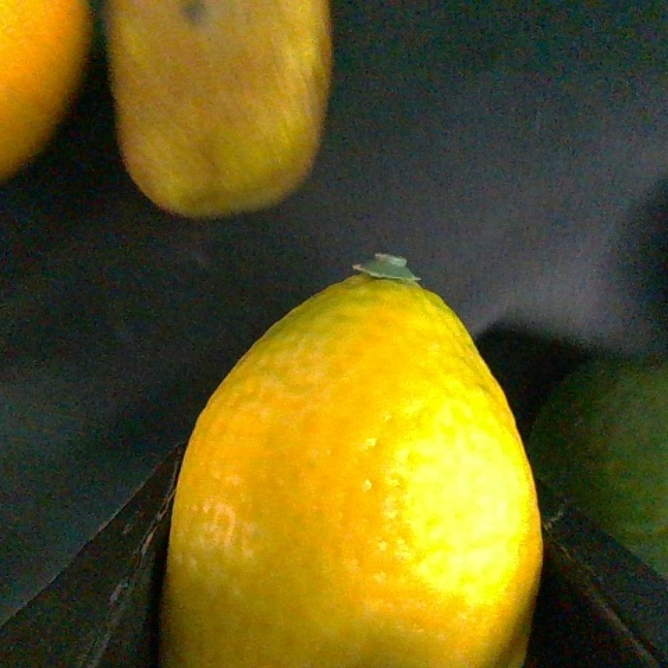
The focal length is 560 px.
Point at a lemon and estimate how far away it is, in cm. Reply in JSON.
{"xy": [355, 487], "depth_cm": 6.5}
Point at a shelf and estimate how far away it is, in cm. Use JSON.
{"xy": [508, 139], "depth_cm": 15.8}
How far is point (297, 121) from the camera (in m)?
0.139
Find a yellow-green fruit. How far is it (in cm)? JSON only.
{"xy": [217, 98], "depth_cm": 12.5}
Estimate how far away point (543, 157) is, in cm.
15.6
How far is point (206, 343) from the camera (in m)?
0.168
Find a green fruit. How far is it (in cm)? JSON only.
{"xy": [647, 475], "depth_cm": 10.6}
